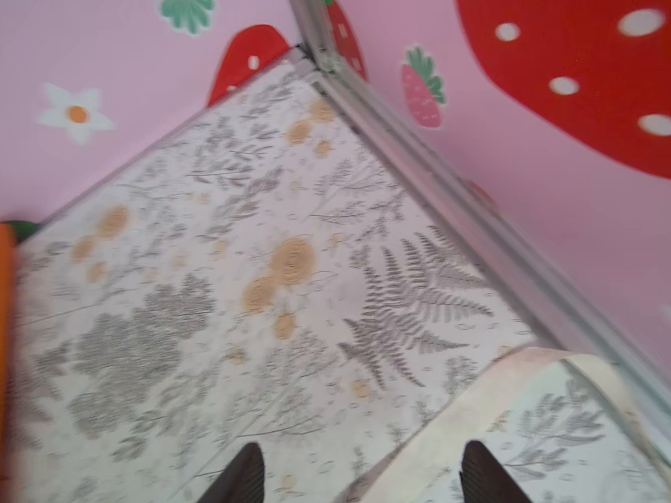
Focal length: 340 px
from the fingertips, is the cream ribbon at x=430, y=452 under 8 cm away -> no
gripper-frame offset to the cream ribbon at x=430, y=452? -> right by 4.8 cm; down by 11.9 cm; forward by 9.0 cm
